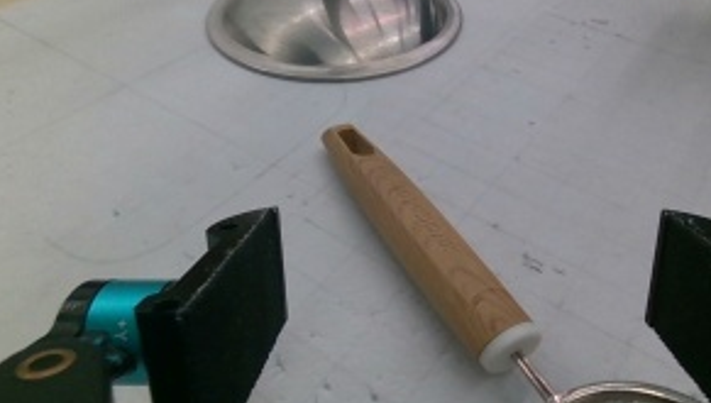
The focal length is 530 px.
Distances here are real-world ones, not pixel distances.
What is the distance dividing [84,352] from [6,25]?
12.78 inches

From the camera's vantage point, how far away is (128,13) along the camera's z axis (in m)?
0.330

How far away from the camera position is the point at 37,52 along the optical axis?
0.984 ft

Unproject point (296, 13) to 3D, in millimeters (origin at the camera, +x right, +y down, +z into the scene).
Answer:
(-32, -107, 310)

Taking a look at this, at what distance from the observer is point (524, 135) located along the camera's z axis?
235mm

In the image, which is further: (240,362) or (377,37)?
(377,37)

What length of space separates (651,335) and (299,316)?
114 mm

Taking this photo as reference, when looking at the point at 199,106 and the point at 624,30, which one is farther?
the point at 624,30

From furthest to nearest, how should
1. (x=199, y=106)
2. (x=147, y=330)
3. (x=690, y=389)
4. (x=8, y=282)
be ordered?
(x=199, y=106)
(x=8, y=282)
(x=690, y=389)
(x=147, y=330)

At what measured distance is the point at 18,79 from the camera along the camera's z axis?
0.922 feet

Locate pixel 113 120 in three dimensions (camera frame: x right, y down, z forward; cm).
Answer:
(-10.8, -3.6, 25.4)

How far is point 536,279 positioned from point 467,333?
0.045 meters

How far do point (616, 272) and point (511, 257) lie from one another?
0.123 ft

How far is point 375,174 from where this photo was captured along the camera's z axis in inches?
7.71

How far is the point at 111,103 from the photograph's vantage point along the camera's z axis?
10.39 inches

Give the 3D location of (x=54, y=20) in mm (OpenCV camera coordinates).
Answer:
(-170, -103, 325)

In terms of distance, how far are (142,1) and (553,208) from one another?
0.279 meters

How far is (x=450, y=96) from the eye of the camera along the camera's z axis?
25.8cm

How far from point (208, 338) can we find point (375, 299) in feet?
0.344

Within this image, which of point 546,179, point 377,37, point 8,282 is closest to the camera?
point 8,282

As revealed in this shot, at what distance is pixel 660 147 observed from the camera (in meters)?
0.226

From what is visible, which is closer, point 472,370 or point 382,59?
point 472,370

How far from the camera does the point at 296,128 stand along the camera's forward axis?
24.5cm
